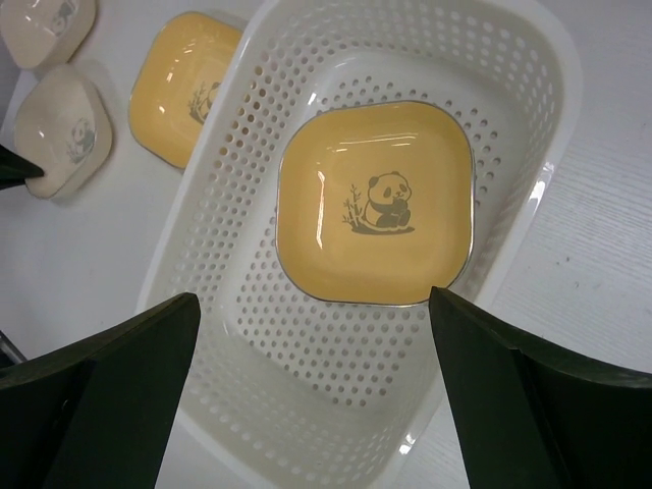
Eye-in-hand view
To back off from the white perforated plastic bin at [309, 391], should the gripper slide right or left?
right
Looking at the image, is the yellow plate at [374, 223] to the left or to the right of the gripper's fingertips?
right
